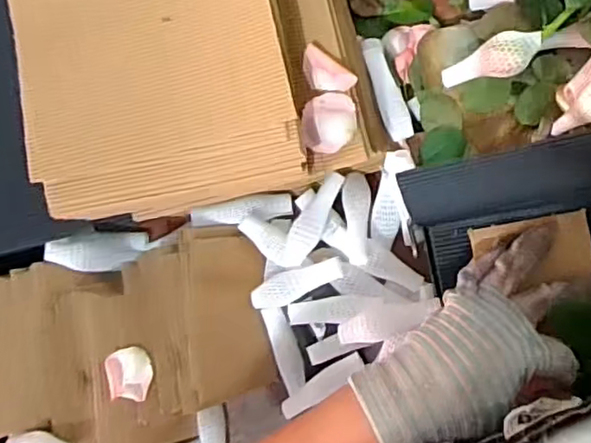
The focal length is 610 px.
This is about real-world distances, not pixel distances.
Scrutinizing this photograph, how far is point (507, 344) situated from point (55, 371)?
0.419 metres

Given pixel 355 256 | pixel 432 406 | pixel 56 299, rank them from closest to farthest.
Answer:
pixel 432 406 → pixel 355 256 → pixel 56 299

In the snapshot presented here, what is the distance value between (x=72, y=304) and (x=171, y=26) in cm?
26.2

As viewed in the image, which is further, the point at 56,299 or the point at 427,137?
the point at 56,299

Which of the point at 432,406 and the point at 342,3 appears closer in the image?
the point at 432,406

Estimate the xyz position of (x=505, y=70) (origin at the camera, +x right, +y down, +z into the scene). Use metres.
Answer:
(0.168, -0.121, 0.465)

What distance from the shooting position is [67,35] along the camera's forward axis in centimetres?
50.9

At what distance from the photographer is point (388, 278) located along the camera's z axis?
0.541 meters

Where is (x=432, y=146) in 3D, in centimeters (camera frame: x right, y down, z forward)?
(12.2, -6.7, 52.8)

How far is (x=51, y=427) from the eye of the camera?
58.4cm

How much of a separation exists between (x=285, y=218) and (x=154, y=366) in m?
0.173

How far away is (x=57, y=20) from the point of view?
510 mm

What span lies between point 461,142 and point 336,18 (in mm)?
152

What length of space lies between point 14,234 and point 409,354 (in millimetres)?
469

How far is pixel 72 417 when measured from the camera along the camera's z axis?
582 millimetres

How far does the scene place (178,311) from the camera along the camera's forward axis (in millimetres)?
554

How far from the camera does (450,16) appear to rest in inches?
21.63

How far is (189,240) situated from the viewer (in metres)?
0.553

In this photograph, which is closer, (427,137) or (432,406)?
(432,406)

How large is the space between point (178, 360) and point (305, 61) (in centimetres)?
27.9

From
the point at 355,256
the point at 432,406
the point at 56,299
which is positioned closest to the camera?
the point at 432,406

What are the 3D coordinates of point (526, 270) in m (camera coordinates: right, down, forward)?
(0.151, 0.032, 0.382)

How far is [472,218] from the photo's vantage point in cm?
40.8
